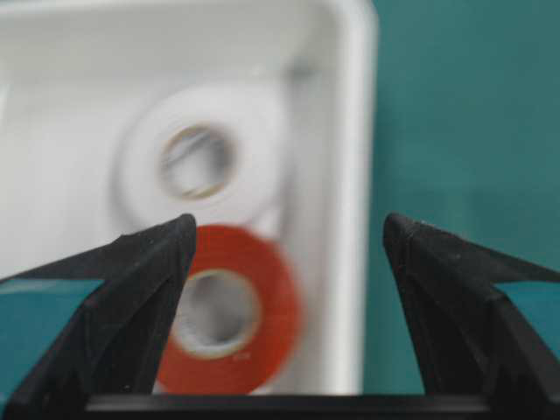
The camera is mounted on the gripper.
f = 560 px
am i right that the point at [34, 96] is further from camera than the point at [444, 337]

Yes

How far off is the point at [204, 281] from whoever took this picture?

Estimated at 25.4 centimetres.

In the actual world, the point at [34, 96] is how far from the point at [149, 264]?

Approximately 22.0 centimetres.

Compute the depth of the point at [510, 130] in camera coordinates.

About 25.9 centimetres.

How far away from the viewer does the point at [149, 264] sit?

About 13.1 centimetres.

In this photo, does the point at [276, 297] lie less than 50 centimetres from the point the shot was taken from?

Yes

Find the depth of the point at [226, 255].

The camera is 23.1 centimetres from the point at [226, 255].

